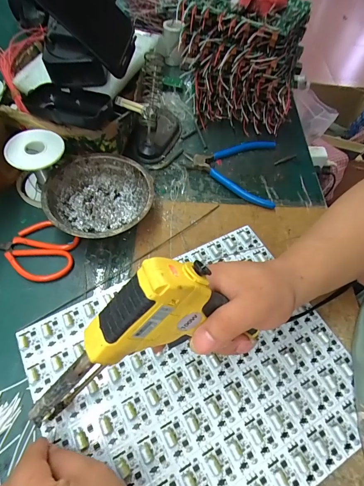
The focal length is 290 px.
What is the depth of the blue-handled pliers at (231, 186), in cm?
43.3
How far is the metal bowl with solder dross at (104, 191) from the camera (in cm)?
36.8
